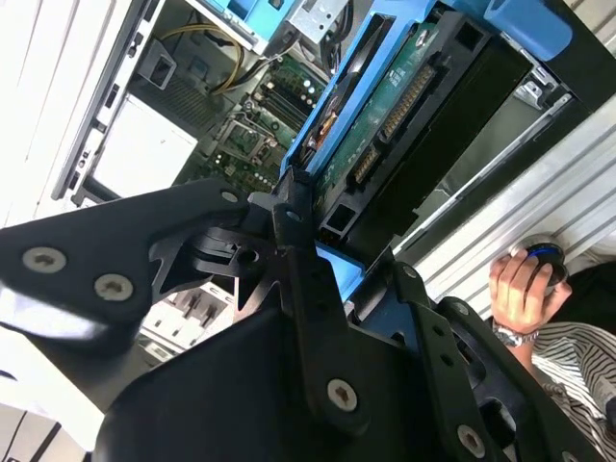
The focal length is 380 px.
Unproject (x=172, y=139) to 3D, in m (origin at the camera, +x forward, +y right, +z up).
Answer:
(0.384, -0.134, 0.091)

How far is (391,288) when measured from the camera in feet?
0.395

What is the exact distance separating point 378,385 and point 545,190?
1.880 feet

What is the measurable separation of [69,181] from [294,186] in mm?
367

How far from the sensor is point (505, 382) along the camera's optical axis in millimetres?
97

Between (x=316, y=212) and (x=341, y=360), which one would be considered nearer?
(x=341, y=360)

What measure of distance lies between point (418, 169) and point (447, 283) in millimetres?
574

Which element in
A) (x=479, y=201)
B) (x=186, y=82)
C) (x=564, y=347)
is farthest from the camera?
(x=564, y=347)

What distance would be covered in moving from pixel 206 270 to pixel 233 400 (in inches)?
1.96

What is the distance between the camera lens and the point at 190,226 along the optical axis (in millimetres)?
93

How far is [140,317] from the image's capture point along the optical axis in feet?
0.217

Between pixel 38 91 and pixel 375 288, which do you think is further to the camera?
pixel 38 91

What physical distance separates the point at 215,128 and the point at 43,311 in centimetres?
41.3

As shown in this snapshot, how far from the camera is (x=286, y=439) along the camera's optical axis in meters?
0.060

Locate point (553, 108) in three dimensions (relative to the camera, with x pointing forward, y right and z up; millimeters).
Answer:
(325, 213, 104)

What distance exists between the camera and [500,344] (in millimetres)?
110

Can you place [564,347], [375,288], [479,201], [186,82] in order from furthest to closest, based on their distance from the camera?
[564,347], [186,82], [479,201], [375,288]

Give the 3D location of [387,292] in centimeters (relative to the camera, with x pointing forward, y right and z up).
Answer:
(12.1, 2.6, -2.0)

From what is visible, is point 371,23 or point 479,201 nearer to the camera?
point 371,23

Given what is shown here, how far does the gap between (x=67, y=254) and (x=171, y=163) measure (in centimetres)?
35.0

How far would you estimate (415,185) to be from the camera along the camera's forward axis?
0.118 m

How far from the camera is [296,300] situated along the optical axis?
0.080 m

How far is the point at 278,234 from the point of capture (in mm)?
105
